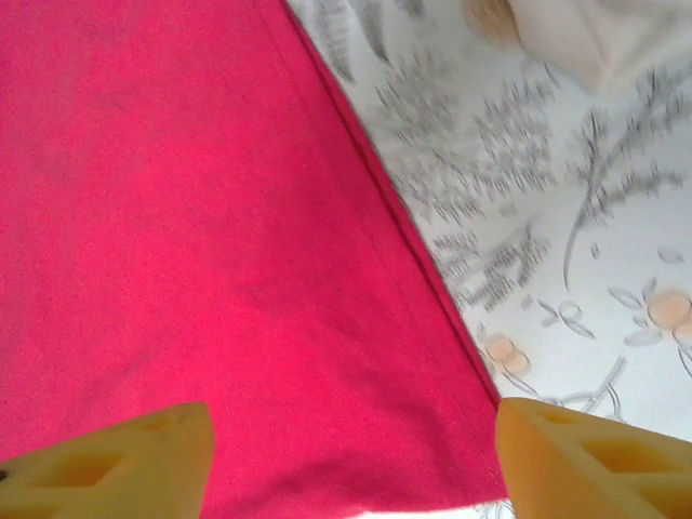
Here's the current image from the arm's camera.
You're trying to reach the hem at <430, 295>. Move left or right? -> right
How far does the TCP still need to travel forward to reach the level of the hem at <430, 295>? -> about 8.4 centimetres
